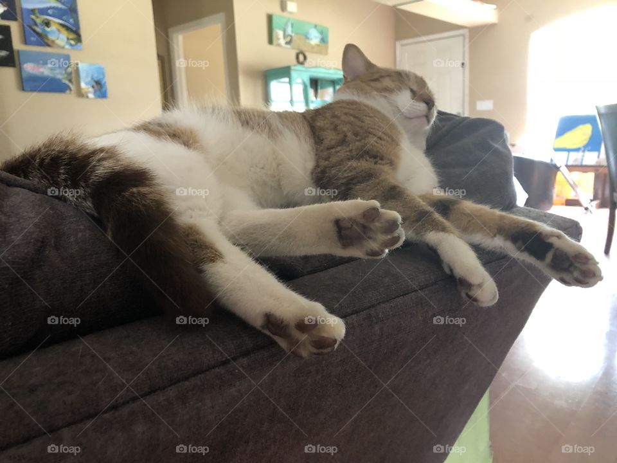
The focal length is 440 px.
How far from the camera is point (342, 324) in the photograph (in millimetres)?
659

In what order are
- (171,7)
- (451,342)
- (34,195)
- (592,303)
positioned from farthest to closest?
(171,7) → (592,303) → (451,342) → (34,195)

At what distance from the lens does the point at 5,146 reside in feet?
10.8

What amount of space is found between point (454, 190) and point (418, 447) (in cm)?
72

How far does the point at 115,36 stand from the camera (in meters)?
3.78

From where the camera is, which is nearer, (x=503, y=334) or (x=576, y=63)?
(x=503, y=334)

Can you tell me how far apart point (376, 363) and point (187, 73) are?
19.6 feet

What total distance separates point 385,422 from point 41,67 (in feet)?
12.2

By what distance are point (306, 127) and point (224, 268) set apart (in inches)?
29.4

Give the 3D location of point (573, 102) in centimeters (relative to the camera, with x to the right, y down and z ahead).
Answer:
(346, -168, 580)

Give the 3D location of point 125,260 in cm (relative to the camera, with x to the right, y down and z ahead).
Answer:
(-27, 4, 66)

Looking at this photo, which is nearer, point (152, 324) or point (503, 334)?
point (152, 324)

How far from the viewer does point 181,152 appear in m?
1.01

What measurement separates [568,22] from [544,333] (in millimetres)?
5265

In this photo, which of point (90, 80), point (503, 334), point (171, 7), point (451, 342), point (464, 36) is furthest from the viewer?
point (464, 36)

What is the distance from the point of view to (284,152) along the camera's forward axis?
50.5 inches

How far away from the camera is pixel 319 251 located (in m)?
0.90

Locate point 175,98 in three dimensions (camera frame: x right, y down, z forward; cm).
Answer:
(-171, -172, 574)

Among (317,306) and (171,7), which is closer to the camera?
(317,306)

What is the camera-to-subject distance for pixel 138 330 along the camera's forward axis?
1.99 ft

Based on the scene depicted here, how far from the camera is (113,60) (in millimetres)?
3787

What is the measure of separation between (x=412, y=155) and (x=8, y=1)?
3.44 m

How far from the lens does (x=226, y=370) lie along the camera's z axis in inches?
21.5
